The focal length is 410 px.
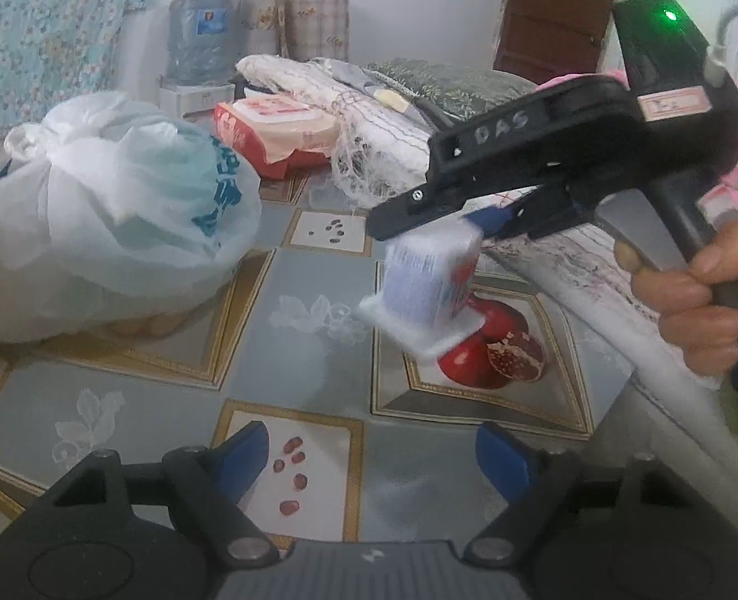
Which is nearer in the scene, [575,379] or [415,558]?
[415,558]

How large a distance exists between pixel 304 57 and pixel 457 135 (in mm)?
1825

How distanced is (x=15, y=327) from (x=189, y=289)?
0.110 meters

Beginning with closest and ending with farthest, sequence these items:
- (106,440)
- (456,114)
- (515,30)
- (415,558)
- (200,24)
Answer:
(415,558)
(106,440)
(456,114)
(200,24)
(515,30)

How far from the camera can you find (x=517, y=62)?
7.866 ft

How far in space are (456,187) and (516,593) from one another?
160 mm

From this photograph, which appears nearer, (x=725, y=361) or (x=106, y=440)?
(x=725, y=361)

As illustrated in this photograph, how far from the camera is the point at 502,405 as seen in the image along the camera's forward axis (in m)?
0.204

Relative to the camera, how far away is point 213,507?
0.228 ft

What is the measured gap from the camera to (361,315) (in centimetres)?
24.3

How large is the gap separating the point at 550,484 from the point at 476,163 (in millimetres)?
122

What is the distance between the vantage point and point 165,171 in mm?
201

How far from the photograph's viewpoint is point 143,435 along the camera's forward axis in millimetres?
161

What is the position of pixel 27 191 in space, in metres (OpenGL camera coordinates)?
(-0.187, 0.065, -0.166)

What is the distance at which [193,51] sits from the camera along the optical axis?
129.3 centimetres

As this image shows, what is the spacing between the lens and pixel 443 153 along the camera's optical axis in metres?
0.162

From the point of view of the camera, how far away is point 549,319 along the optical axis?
265 millimetres

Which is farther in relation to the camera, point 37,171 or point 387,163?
point 387,163

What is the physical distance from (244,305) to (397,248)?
93mm

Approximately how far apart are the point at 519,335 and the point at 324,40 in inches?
72.15

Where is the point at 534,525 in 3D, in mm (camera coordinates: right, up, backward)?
(30, -40, -64)

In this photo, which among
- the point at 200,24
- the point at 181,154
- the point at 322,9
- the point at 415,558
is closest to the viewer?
the point at 415,558

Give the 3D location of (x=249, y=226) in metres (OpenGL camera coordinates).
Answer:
(-0.075, 0.047, -0.252)
